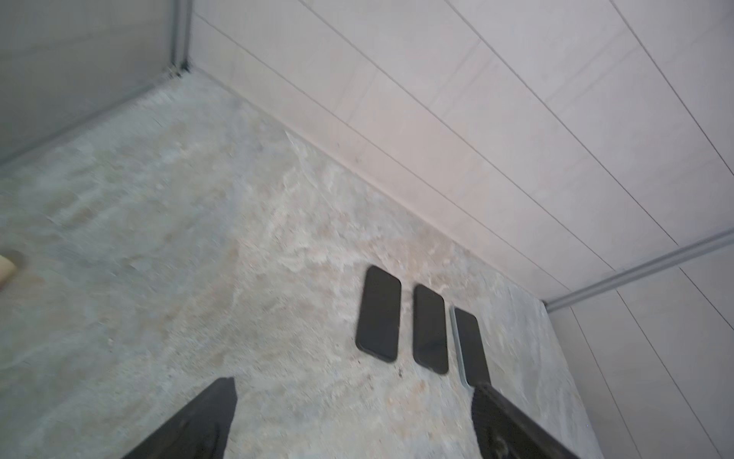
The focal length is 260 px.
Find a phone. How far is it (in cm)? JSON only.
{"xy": [378, 326], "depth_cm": 41.0}
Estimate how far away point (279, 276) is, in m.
0.368
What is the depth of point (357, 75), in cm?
50.2
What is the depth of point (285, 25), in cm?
46.4
